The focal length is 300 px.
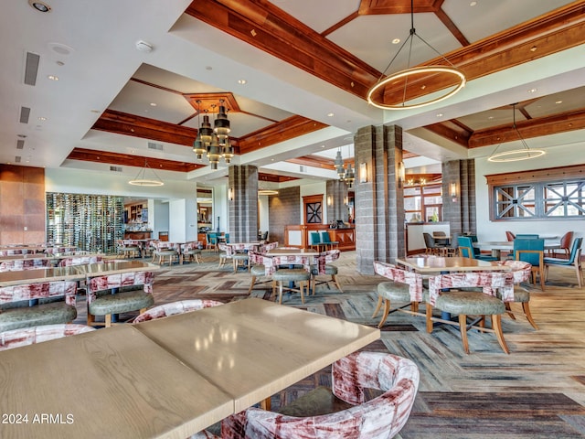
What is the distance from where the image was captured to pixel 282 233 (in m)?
16.7

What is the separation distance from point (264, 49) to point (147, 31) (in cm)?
150

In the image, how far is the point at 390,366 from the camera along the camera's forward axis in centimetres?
105

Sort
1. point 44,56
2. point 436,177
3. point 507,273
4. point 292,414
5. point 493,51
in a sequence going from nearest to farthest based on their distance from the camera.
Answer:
point 292,414, point 507,273, point 44,56, point 493,51, point 436,177

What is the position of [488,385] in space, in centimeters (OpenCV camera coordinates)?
(144, 122, 221)

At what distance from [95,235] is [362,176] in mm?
10710

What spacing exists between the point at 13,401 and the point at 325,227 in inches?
434

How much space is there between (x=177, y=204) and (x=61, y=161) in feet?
17.3

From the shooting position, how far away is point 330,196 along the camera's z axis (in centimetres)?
1398

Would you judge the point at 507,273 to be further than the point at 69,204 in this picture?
No

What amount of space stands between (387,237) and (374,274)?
2.78 ft

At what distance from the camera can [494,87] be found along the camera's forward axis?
15.8 feet

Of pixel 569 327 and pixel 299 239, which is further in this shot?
pixel 299 239

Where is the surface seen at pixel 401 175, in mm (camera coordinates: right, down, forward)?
(2375, -964, 6512)

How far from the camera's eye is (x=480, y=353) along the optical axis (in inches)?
108

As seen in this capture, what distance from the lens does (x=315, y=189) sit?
14.8 meters

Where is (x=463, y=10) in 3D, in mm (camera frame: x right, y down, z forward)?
(2242, -2732, 3918)

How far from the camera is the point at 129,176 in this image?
11812 millimetres

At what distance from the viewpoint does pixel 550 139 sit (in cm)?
819

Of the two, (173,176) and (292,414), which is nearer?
(292,414)

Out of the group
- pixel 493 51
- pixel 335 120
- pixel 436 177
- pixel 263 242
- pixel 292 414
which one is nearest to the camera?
pixel 292 414

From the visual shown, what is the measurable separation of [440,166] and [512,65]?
7316mm

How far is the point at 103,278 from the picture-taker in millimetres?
2838
